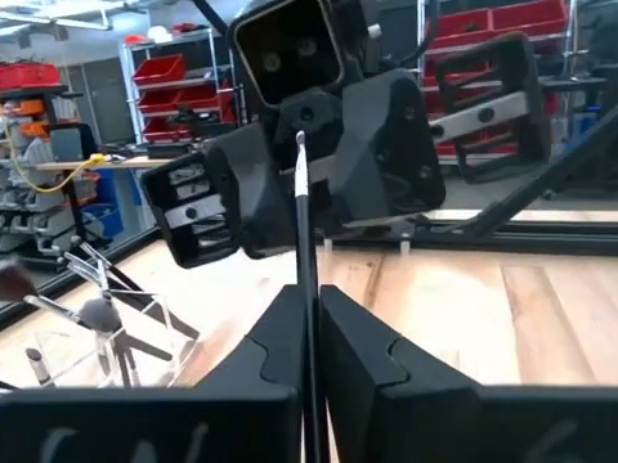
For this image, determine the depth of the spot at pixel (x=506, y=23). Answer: 135.8 in
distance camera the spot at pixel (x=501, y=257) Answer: 21.0 in
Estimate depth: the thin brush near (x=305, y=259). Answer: 4.3 in
